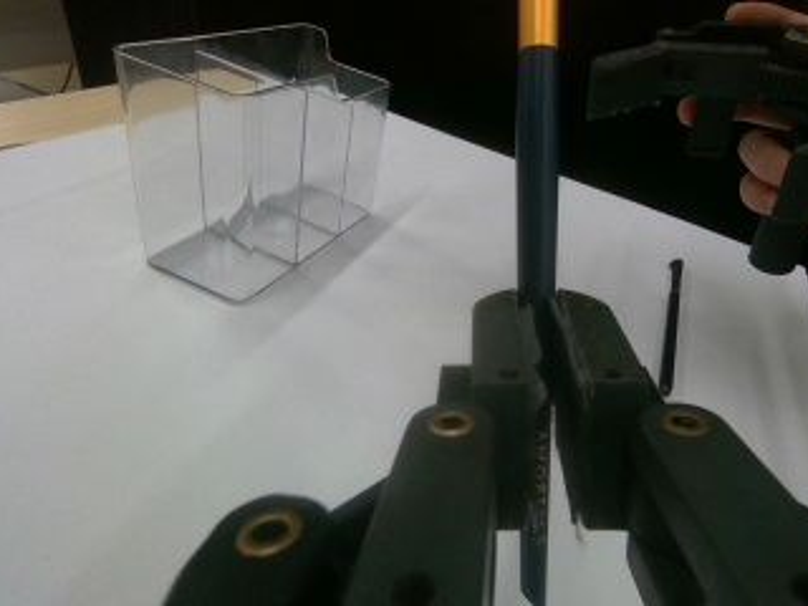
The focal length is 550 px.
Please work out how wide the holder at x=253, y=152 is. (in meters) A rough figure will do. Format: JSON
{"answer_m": 0.13}

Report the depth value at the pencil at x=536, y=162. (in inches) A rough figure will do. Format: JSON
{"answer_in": 4}

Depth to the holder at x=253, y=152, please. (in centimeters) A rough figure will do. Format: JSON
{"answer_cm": 22}

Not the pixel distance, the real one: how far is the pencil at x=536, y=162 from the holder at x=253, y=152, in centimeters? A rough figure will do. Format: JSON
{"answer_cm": 17}

